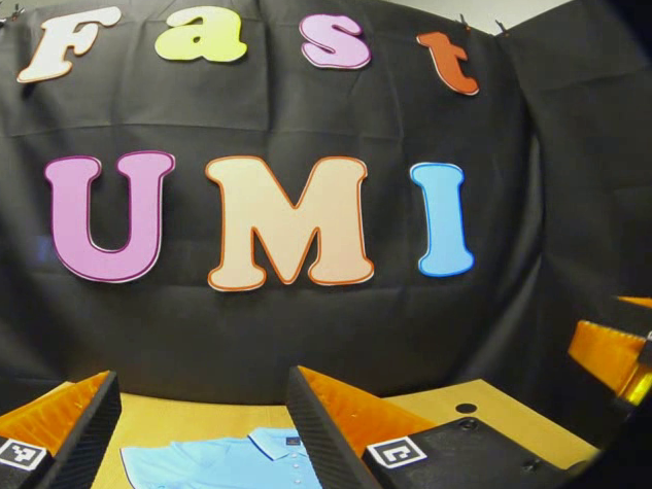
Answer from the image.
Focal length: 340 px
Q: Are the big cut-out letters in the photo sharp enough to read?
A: Yes, they're clearly readable
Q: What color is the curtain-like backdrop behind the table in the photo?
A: Black
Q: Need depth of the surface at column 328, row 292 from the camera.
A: roughly 665mm
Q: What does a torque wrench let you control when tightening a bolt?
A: It lets you control how much turning force is applied to the bolt.
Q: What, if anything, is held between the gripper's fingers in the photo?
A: Nothing
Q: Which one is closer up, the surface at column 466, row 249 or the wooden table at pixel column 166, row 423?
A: the wooden table at pixel column 166, row 423
